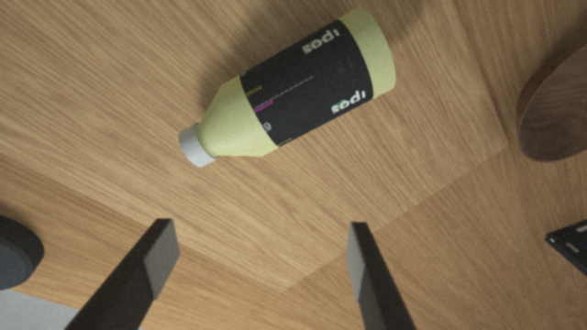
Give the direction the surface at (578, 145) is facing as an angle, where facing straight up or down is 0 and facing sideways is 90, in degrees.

53

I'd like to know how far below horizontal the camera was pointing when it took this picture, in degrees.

55

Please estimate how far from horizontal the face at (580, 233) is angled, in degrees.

90

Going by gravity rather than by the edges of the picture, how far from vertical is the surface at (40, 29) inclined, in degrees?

90

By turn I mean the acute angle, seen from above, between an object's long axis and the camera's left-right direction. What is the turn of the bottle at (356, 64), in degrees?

26

